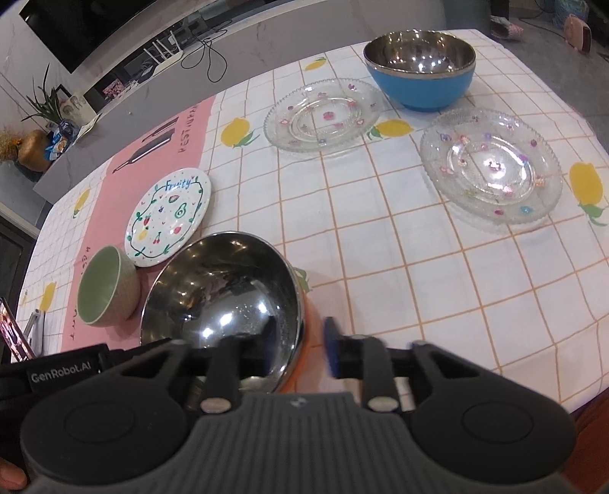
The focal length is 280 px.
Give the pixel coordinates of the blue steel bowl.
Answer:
(420,70)

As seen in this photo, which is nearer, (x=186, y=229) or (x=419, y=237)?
(x=419, y=237)

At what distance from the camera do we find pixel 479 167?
0.226m

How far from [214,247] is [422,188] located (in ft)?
0.614

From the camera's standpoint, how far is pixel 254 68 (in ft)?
4.146

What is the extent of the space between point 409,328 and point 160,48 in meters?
1.837

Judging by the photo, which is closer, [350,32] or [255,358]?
[255,358]

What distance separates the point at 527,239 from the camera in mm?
185

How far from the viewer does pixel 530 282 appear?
17.0cm

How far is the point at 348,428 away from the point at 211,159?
1.285 feet

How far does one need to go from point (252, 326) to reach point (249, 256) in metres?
0.048

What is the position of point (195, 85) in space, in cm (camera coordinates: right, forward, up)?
(-56.7, 127.4, 92.7)

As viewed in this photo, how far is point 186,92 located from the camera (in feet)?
4.267

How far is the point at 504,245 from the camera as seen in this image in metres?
0.192

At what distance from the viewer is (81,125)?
4.696ft

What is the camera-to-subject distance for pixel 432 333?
0.186m

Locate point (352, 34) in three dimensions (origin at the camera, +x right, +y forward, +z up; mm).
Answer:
(269, 1129, 1144)

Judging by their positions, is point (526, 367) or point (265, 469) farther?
point (526, 367)
